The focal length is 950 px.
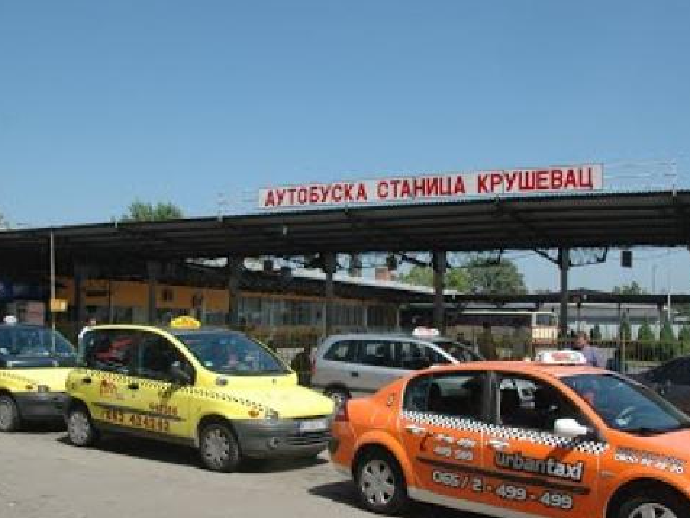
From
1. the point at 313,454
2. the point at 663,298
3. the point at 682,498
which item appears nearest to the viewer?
the point at 682,498

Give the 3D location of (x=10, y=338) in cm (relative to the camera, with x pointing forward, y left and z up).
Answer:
(1645, 572, -137)

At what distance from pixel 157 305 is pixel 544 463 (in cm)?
4265

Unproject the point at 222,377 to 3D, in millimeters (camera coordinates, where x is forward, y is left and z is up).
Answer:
(11839, 1517, -1474)

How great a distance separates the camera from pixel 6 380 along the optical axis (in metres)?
15.5

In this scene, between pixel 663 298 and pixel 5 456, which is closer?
pixel 5 456

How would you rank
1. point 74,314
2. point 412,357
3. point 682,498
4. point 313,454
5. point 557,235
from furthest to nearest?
point 74,314, point 557,235, point 412,357, point 313,454, point 682,498

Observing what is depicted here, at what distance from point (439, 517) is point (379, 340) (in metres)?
8.14

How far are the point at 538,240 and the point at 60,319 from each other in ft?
79.1

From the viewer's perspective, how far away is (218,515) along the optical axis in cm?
900

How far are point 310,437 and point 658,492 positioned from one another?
535cm

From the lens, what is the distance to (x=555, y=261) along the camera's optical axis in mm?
32011

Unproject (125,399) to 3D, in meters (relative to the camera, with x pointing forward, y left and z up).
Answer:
(12.78, 2.93, -1.88)

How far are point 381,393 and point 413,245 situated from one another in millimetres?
24081

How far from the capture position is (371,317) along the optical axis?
71072mm

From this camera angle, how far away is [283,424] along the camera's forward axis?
11.4 metres

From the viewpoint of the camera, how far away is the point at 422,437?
8.69 metres

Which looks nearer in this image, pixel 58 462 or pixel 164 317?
pixel 58 462

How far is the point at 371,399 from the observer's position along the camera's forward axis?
9.46 m

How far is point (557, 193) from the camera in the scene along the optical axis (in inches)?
1032

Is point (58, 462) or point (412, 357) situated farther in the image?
point (412, 357)

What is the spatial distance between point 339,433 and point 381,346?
24.5ft

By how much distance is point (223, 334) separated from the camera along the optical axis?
12.9 m
